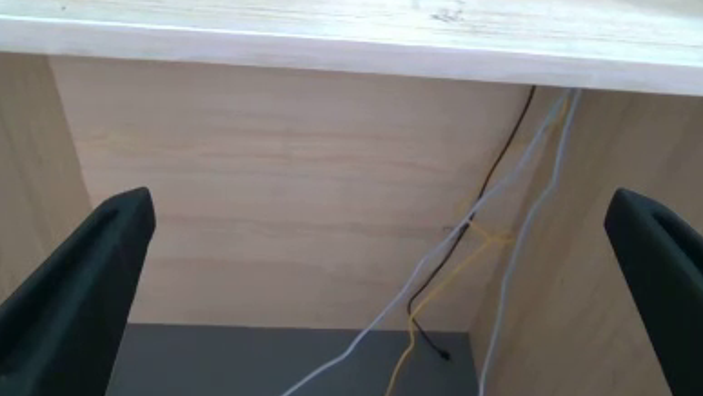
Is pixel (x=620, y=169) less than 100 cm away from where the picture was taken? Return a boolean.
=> true
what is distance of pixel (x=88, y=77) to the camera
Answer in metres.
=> 0.855 m
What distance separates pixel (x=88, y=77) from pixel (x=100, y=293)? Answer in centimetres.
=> 84.2 cm
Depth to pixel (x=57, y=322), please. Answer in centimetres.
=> 9.0 cm
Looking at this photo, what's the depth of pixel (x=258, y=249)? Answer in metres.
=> 1.108 m
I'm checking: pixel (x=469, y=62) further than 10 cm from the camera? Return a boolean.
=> true
